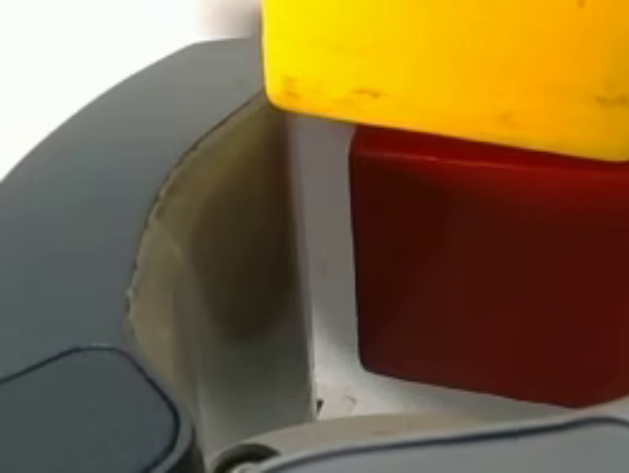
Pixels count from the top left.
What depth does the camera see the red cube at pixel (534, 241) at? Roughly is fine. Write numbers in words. one hundred seven millimetres
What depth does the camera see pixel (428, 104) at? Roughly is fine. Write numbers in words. ninety-six millimetres
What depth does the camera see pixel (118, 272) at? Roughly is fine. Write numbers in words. eighty-two millimetres
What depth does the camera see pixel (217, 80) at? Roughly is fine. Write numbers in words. one hundred seven millimetres
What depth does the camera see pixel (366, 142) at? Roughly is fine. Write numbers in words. one hundred six millimetres
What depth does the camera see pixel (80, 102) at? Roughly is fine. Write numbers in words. one hundred sixty-eight millimetres
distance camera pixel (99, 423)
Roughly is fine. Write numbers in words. seventy-one millimetres
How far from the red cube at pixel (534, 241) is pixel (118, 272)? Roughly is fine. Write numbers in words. forty-eight millimetres
